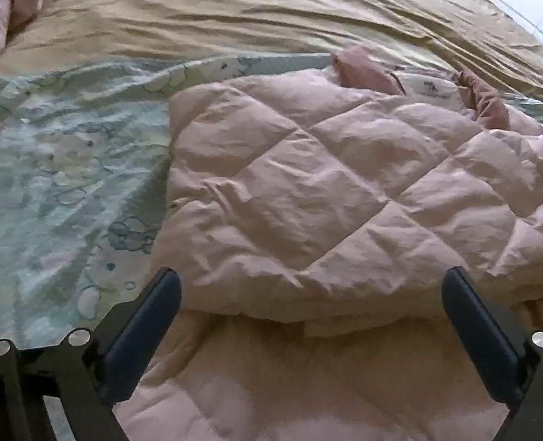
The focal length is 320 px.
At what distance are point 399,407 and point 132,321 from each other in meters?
0.15

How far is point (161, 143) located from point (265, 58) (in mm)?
167

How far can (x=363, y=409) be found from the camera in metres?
0.15

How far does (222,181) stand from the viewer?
0.592ft

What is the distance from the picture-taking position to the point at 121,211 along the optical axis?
0.23m

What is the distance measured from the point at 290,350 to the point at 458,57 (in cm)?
53.2

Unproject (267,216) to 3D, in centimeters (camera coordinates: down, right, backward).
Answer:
(-0.2, -0.2, -16.6)

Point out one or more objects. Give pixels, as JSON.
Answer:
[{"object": "pale blue-green printed sheet", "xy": [23, 175]}]

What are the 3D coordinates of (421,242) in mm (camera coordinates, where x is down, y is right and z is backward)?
(13, 78, -156)

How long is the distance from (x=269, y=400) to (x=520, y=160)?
9.99 inches

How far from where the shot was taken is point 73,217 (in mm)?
236

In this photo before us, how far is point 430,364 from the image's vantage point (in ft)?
0.54

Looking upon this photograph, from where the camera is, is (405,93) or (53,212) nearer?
(53,212)

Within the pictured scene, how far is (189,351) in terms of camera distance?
0.16 metres

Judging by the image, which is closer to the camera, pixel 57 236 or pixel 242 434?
pixel 242 434

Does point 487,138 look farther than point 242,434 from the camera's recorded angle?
Yes

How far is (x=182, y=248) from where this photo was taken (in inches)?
6.59

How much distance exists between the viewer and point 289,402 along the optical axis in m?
0.15
